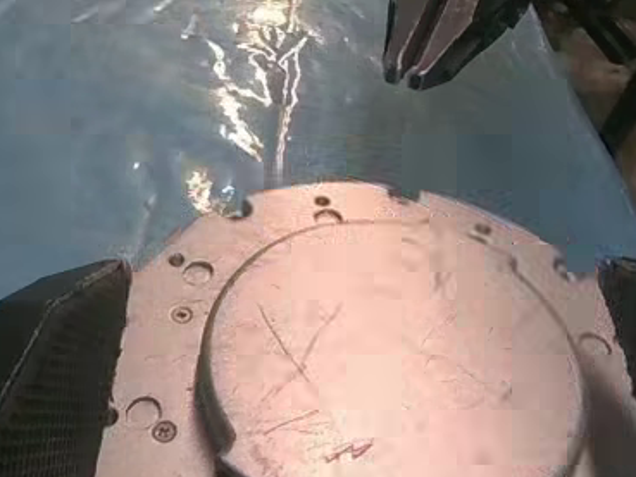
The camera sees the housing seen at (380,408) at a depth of 9 cm.
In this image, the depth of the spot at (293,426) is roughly 9 cm.
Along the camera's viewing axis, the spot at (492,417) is 9 cm out.
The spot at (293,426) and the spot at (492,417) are 3 cm apart.
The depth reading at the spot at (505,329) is 10 cm.
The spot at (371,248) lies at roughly 11 cm from the camera.
